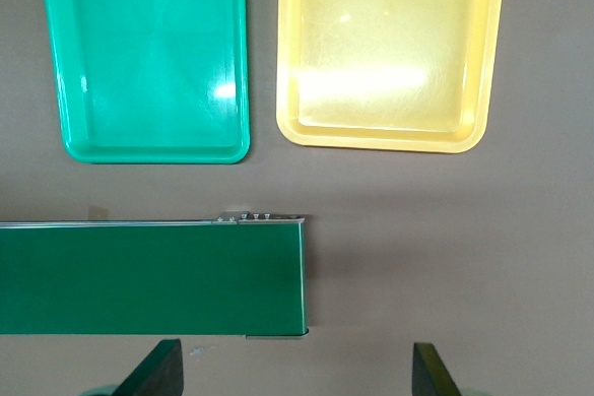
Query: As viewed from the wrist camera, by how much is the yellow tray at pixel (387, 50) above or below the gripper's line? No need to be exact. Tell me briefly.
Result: 222 mm up in the wrist view.
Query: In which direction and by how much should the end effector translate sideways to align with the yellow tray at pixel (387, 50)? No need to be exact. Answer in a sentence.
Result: It comes to 91 mm to the right.
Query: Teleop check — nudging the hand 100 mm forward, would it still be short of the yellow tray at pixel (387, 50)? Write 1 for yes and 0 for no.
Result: 1
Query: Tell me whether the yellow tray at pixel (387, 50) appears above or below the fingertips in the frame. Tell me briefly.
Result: The yellow tray at pixel (387, 50) appears above the fingertips in the frame.
